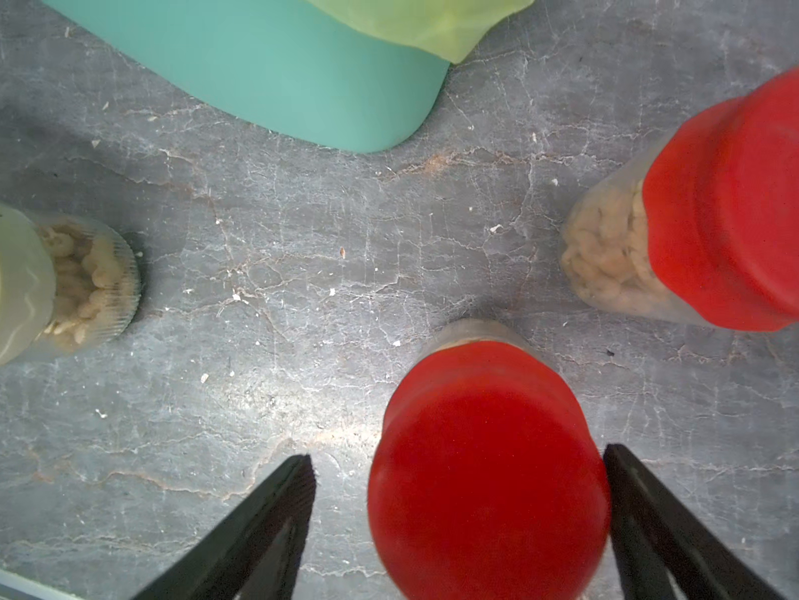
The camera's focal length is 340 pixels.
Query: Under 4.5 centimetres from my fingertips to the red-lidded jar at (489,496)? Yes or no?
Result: Yes.
